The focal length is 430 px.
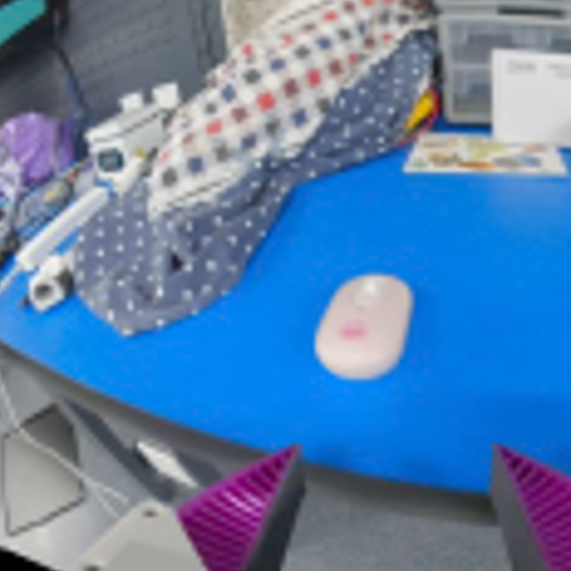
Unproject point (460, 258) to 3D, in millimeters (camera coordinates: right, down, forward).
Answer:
(153, -24, 359)

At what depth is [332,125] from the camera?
540mm

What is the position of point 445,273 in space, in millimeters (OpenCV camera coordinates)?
(134, -11, 346)

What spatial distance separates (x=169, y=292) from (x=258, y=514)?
0.954 ft

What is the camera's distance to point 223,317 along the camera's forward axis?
374mm

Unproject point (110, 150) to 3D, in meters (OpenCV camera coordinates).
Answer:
(-0.370, -0.266, 0.796)

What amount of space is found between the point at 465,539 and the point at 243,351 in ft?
2.848

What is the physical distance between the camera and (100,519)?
3.832 ft

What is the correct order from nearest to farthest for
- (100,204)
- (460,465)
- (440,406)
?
(460,465)
(440,406)
(100,204)

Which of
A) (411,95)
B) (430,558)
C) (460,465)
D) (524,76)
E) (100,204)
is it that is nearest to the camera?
(460,465)

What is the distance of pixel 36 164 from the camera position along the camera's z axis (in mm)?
1125

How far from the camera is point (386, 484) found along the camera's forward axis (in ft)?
0.723

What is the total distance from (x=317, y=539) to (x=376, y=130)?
943mm

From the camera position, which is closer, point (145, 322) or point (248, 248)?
point (145, 322)

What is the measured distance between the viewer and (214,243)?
1.319ft

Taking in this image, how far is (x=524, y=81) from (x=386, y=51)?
0.659 ft

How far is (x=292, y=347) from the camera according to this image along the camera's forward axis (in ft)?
1.062

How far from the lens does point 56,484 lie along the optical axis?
127.9 centimetres

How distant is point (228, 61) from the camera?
63.7cm

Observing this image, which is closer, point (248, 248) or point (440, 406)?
point (440, 406)

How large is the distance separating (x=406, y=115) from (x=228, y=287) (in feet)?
1.210

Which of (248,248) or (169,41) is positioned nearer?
(248,248)

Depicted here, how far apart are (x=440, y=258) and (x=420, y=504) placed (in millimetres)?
224
